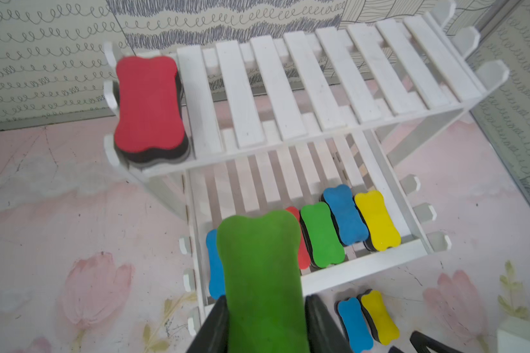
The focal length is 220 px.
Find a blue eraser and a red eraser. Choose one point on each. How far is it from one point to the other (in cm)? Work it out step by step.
Blue eraser: pixel (353, 231), depth ≈ 26.4 cm
Red eraser: pixel (149, 134), depth ≈ 12.6 cm
Gap in the image plane ≈ 19.0 cm
Depth gap = 26.4 - 12.6 = 13.8 cm
Total distance = √(gap in the image plane² + depth gap²) = √(19.0² + 13.8²) = 23.5 cm
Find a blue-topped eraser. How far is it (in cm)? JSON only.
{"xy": [348, 311], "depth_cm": 35.2}
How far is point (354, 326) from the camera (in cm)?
34.5
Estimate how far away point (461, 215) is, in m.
0.444
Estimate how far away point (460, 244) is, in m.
0.422
